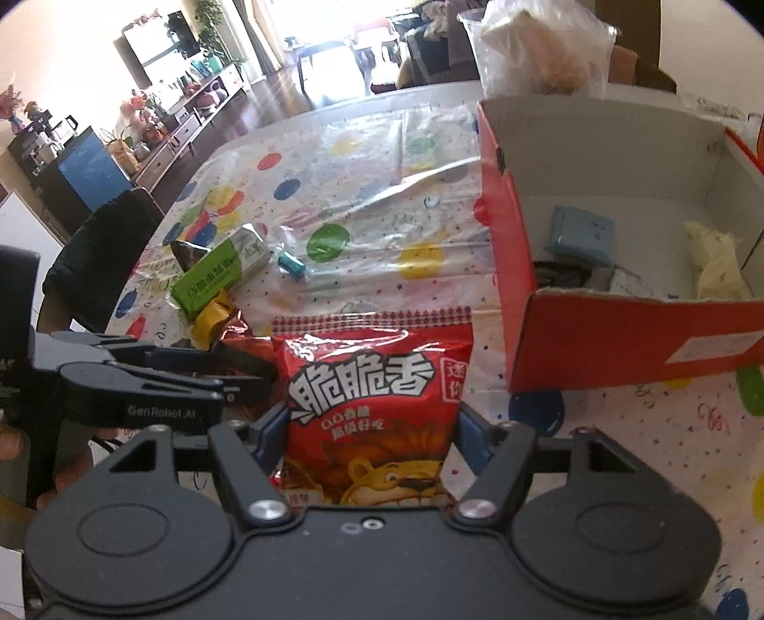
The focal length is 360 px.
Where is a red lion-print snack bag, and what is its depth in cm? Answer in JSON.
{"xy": [375, 386], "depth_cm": 12.7}
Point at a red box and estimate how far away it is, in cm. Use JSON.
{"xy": [630, 158], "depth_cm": 24.6}
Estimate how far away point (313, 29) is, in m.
2.714
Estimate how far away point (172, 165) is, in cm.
245.6
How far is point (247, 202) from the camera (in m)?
0.430
